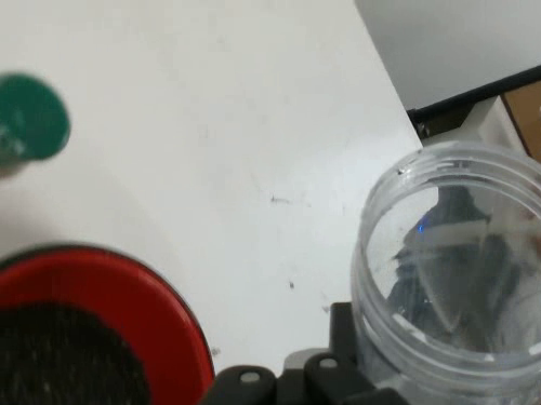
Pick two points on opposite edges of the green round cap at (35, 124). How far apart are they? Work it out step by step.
Physical size ≈ 3.4 cm
Opposite edges: (35, 77), (35, 160)
Size in pixels = 160 − 77 = 83 px
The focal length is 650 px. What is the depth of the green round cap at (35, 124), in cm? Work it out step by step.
Depth = focal length × physical size ÷ size in pixels = 650 × 3.4 ÷ 83 = 26.6 cm
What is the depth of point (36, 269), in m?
0.302
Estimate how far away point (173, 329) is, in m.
0.362
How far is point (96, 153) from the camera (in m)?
0.405
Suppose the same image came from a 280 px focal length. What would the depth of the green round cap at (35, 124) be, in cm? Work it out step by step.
Depth = focal length × physical size ÷ size in pixels = 280 × 3.4 ÷ 83 = 11.5 cm
